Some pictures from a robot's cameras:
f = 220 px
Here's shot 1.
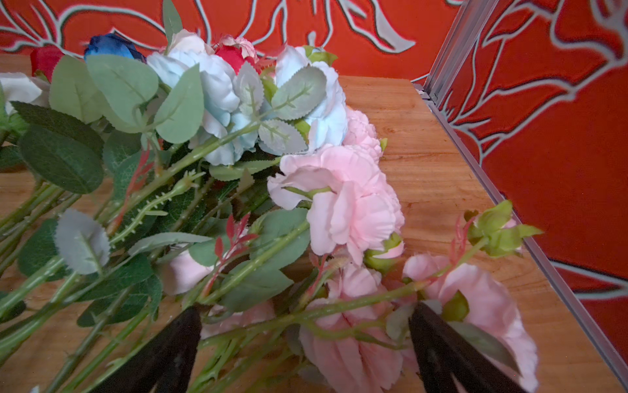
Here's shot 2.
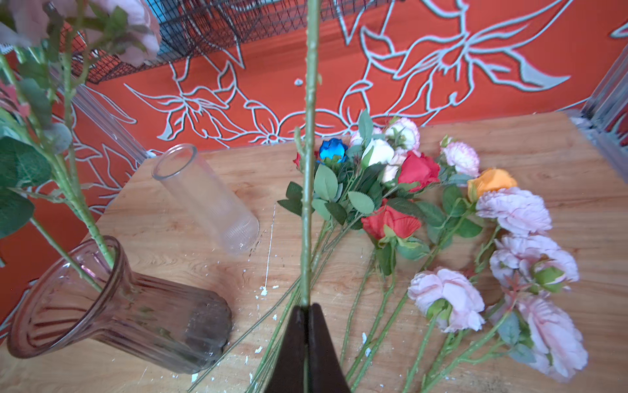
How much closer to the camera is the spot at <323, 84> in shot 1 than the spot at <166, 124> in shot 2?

21.3 in.

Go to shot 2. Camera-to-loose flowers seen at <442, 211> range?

Roughly 14.1 in.

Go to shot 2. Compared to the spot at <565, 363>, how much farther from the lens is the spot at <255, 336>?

Roughly 5.0 in.

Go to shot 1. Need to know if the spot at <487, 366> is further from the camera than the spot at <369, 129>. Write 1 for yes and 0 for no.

0

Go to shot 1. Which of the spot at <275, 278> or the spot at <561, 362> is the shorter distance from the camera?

The spot at <275, 278>.

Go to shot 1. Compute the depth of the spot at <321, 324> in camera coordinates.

Roughly 4.5 in.

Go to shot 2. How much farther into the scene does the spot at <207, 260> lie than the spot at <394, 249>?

Roughly 3.6 in.

